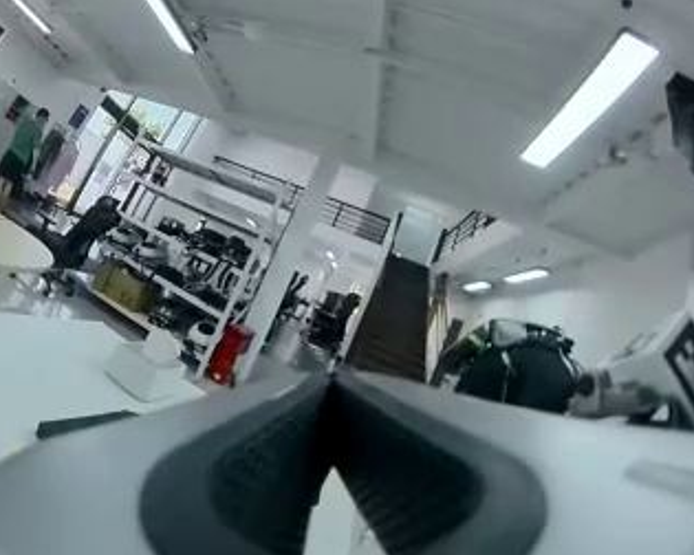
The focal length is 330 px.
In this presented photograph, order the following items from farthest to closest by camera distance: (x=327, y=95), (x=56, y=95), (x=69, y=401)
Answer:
(x=56, y=95) → (x=327, y=95) → (x=69, y=401)

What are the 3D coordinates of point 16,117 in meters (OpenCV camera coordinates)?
(-4.912, -2.125, 3.194)

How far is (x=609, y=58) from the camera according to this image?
103.8 cm

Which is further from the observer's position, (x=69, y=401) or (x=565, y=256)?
(x=565, y=256)

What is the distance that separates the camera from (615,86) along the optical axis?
45.53 inches

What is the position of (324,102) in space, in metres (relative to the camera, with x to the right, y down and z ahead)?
(-0.203, -1.712, 2.949)

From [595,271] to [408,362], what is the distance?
104.74 inches

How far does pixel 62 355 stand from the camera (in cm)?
54.9

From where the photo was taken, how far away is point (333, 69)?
2392 millimetres

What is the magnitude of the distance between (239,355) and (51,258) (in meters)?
2.151

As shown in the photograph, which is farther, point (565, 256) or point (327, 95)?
point (565, 256)

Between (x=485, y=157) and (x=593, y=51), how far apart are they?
153.4 centimetres

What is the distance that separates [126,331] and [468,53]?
3.576 m

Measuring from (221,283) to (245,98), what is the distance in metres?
2.190

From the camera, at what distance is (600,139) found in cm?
205.1

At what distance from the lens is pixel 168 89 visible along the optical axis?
3565 millimetres

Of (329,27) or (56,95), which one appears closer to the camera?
(329,27)

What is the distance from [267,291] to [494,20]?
2939mm

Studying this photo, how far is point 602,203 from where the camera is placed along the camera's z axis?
273.3 centimetres

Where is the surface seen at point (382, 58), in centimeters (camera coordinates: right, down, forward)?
(24.5, -137.1, 180.3)

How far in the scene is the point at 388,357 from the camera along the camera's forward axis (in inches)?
176.19

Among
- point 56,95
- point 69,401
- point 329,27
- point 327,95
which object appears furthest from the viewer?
point 56,95

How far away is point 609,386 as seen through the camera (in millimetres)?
207
